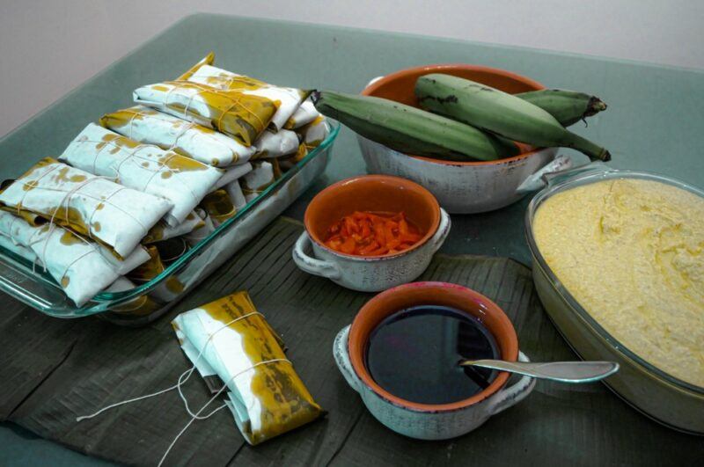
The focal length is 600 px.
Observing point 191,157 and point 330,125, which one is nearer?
point 191,157

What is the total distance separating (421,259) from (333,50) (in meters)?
0.65

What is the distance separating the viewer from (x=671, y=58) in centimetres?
175

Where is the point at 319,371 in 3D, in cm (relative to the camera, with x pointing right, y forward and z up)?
(-3, 64, -15)

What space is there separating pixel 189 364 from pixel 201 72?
46 cm

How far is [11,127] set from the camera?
5.92 feet

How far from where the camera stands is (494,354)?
0.57m

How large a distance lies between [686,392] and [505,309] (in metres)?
0.23

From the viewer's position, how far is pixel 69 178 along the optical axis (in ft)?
2.37

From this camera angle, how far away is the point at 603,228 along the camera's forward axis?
2.16ft

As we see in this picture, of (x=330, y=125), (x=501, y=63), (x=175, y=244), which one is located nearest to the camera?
(x=175, y=244)

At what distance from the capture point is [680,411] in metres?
0.52

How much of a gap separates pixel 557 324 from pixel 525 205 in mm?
242

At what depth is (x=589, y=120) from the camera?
0.97 metres

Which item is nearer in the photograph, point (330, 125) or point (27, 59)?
point (330, 125)

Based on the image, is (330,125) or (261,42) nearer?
(330,125)

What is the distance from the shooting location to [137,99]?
84 centimetres

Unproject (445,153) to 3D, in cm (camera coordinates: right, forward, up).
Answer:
(12, 77, 10)

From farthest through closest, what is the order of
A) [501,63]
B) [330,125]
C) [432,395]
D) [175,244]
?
[501,63] → [330,125] → [175,244] → [432,395]

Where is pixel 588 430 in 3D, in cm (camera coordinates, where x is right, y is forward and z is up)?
(23, 57, -19)

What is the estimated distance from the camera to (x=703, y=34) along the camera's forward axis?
1.69 m

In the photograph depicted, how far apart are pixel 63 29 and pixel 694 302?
192cm

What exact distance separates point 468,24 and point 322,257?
1434 mm
